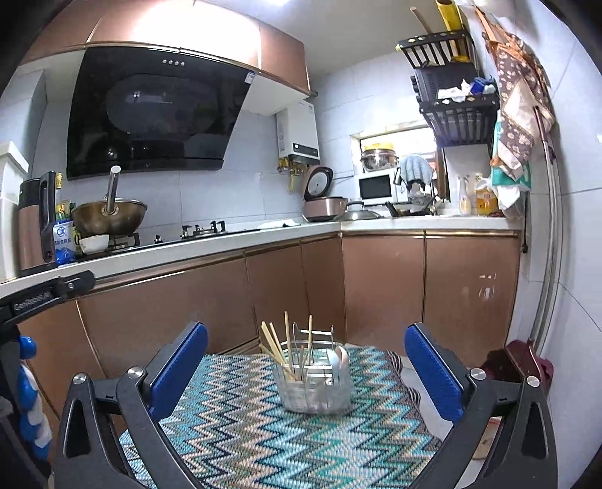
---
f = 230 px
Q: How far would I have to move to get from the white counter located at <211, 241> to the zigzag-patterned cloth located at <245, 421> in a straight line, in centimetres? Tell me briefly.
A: They're about 51.0 cm apart.
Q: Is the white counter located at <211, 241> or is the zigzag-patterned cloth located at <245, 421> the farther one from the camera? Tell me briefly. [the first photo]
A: The white counter, I'd say.
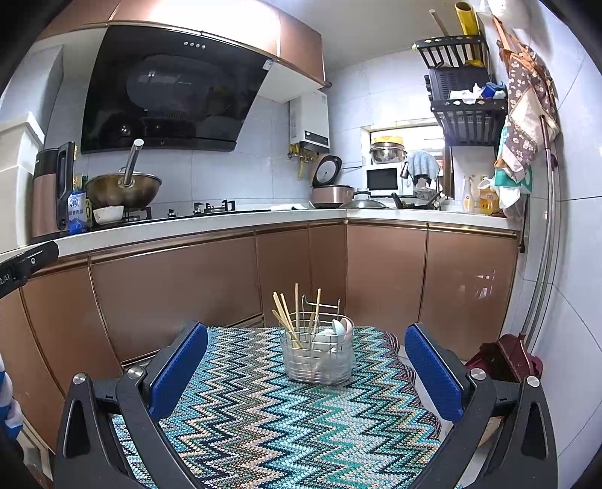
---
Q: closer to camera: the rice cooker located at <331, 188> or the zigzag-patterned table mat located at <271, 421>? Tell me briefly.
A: The zigzag-patterned table mat, I think.
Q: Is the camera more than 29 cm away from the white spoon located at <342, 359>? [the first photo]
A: yes
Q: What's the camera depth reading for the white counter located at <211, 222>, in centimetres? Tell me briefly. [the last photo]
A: Looks like 66.5 cm.
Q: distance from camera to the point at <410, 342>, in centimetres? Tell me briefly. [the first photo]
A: About 11.0 cm from the camera.
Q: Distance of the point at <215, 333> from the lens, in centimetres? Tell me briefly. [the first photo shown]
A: Roughly 68.6 cm from the viewpoint.
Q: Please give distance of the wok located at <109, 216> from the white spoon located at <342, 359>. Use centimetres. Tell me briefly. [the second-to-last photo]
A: Close to 76.4 cm.
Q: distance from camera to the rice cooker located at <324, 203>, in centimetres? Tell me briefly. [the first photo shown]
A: 158.6 cm from the camera.
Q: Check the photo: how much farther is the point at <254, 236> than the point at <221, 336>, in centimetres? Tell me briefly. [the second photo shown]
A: I'd say 19.6 cm.
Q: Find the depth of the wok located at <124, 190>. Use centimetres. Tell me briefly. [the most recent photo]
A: About 56.2 cm.
